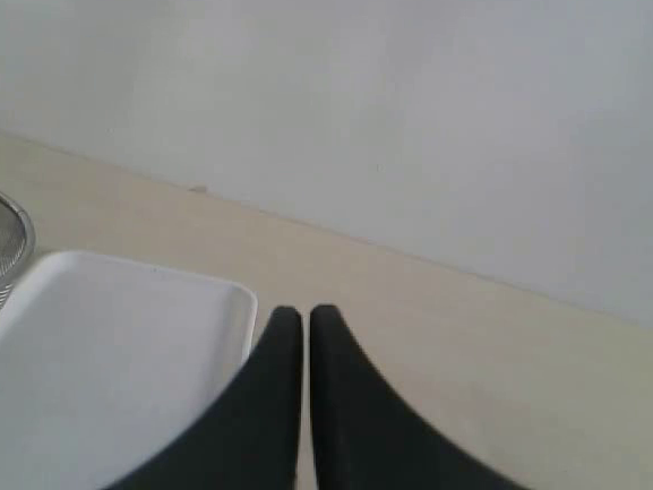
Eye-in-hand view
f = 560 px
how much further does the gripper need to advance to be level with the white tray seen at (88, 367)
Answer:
Around 9.2 in.
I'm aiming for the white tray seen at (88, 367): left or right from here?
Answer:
Left.
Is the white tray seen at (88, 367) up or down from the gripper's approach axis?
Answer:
Down.
